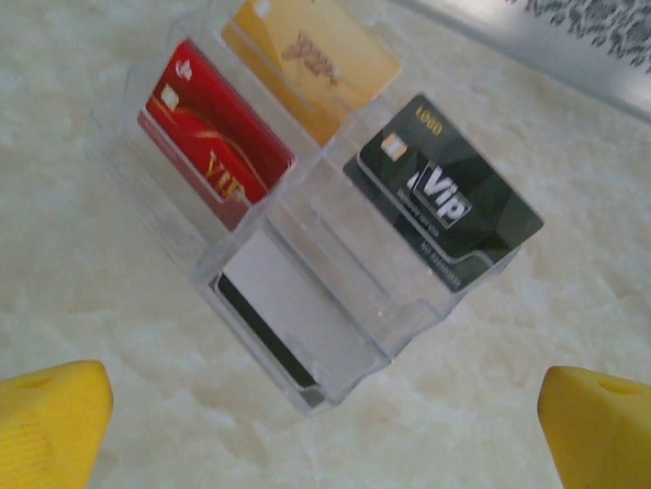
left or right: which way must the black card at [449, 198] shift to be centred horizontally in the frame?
left
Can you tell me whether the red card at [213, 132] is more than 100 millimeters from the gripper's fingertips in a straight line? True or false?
True.
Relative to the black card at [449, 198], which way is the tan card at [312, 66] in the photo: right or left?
left
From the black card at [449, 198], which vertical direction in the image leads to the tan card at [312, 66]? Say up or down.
up
